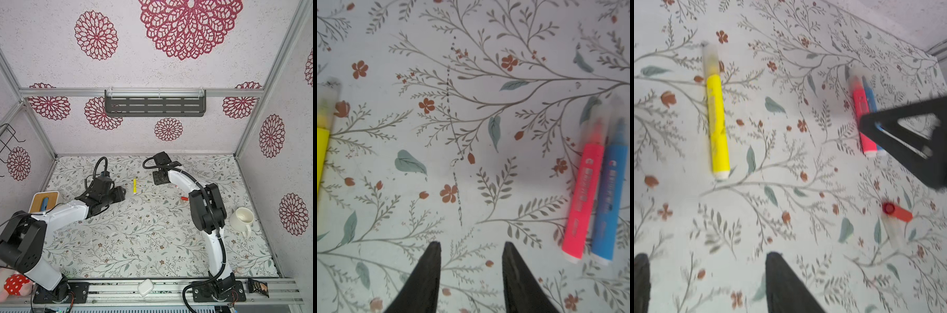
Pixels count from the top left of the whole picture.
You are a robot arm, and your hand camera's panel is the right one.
- Depth of the yellow pen at 716,125 from the viewer? A rough figure will do. Reply in plain English.
- Looks like 0.21 m.
- What's the depth of the pale cap at 893,233 in this frame? A rough figure will do. Reply in plain English.
- 0.38 m from the camera.
- Depth to the translucent cap at 710,55, please. A rough figure will do. Reply in plain English.
- Maybe 0.23 m.
